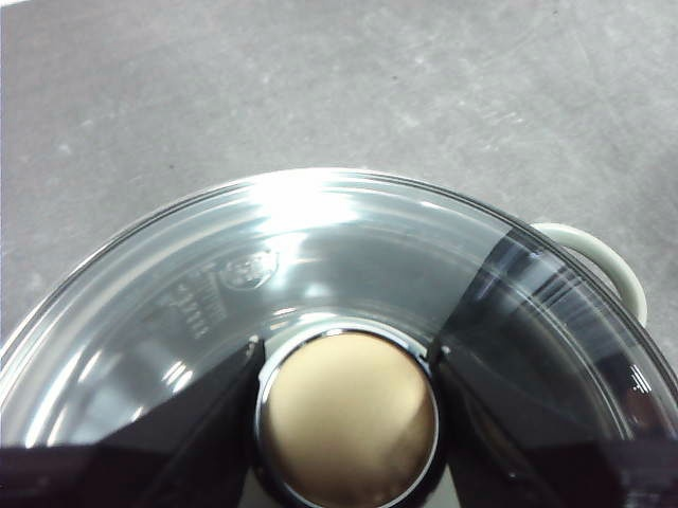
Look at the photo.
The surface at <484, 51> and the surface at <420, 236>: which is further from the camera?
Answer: The surface at <484, 51>.
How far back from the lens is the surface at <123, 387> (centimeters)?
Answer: 19.3 cm.
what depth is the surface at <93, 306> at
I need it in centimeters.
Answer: 18.6 cm.
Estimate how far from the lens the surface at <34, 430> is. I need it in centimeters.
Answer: 16.7 cm.
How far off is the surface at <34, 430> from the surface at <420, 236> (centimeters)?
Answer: 16.3 cm.
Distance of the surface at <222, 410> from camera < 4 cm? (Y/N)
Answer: N.
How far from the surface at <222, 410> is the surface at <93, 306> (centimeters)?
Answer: 11.9 cm.
